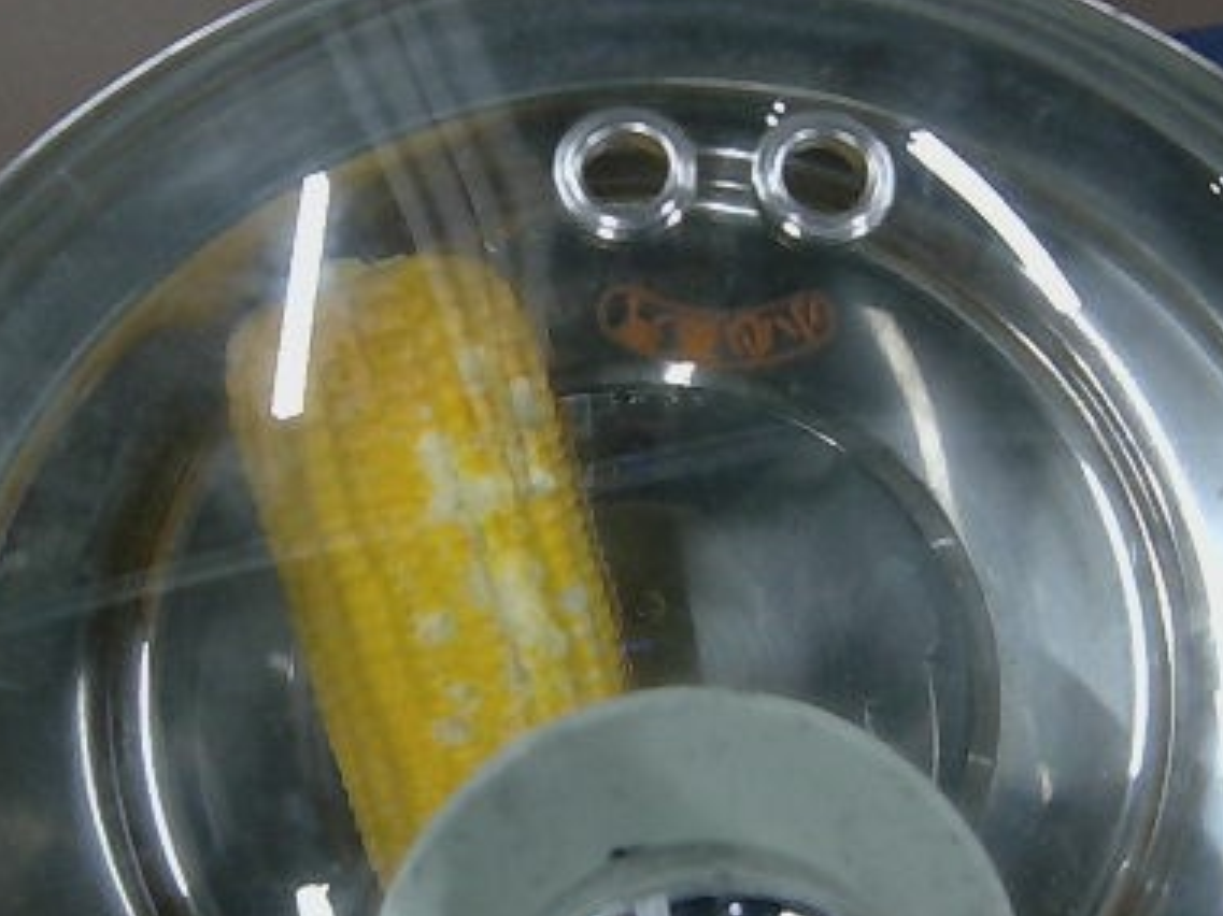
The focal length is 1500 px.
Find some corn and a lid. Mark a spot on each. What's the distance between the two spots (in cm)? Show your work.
Corn: at (411, 478), depth ≈ 22.6 cm
Lid: at (556, 317), depth ≈ 22.6 cm
Offset across the image ≈ 3.3 cm
Depth offset = 22.6 − 22.6 = 0.0 cm
Straight-line distance = √(offset across the image² + depth offset²) = √(3.3² + 0.0²) = 3.3 cm
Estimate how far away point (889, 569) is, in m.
0.270
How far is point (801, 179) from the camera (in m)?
0.202
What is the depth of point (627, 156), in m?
0.198
